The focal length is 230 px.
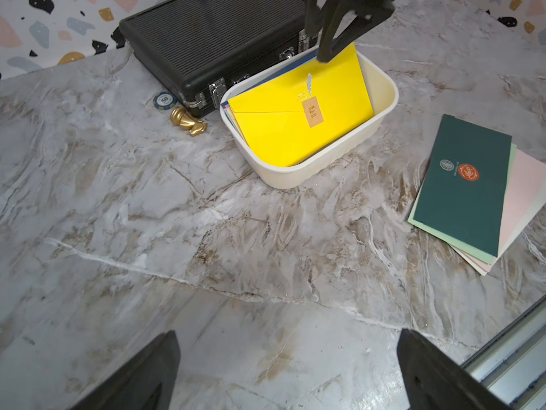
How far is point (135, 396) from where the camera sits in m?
0.071

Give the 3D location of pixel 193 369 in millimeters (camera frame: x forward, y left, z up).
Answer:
(247, 84, -166)

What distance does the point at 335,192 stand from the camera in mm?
333

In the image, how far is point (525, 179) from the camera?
1.091 ft

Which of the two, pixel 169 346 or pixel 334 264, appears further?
pixel 334 264

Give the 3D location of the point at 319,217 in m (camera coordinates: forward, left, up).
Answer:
(0.317, -0.065, -0.017)

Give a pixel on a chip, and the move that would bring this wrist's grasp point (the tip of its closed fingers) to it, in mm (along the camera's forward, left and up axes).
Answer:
(165, 100), offset (322, 190, 221)

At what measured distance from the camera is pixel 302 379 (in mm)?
238

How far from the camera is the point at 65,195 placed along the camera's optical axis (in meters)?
0.343

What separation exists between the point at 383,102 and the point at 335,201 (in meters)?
0.167

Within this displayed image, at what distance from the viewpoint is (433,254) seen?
289 mm

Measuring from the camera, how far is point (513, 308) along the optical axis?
0.258 meters

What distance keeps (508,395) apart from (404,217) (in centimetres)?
20.7

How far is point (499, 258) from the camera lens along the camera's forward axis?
28.5 cm

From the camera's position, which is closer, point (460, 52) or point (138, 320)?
point (138, 320)

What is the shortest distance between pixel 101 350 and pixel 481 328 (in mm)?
434

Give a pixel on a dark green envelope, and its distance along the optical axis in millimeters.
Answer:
[461, 185], 324 millimeters

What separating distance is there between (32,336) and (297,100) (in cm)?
41.3

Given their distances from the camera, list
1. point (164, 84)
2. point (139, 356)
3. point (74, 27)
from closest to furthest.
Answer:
point (139, 356)
point (164, 84)
point (74, 27)
